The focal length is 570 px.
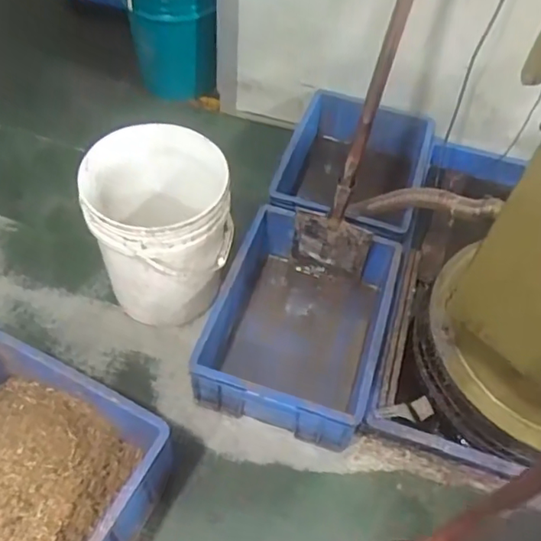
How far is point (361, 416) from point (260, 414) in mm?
217

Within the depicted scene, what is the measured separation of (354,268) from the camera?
139.2 cm

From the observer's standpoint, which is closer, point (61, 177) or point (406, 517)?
point (406, 517)

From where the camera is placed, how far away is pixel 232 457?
1186 mm

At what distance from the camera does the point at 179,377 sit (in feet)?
4.17

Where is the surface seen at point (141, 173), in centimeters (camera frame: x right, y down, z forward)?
(-28.3, -21.3, 125.1)

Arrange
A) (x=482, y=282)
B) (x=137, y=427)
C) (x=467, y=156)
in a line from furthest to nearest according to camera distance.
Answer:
(x=467, y=156) > (x=137, y=427) > (x=482, y=282)

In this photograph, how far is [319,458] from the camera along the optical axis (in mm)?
1190

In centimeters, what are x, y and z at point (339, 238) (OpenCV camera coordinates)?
(16.0, -7.3, 131.3)

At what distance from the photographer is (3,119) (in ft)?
5.48

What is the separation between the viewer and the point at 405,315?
4.384 ft

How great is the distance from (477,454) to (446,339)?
0.758 feet

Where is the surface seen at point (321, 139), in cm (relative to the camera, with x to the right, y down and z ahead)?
(15.6, -40.4, 175.0)

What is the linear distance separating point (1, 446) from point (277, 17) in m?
1.16

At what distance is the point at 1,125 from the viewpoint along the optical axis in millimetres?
1649

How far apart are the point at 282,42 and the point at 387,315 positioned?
2.535 feet

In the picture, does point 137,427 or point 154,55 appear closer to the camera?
point 137,427

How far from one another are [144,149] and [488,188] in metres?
1.04

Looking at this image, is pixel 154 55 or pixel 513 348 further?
pixel 154 55

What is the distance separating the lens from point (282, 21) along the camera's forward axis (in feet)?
4.77

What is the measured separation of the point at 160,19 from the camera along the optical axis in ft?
5.20

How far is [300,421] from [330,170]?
91.2 centimetres

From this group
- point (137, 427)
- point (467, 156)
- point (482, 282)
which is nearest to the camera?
point (482, 282)
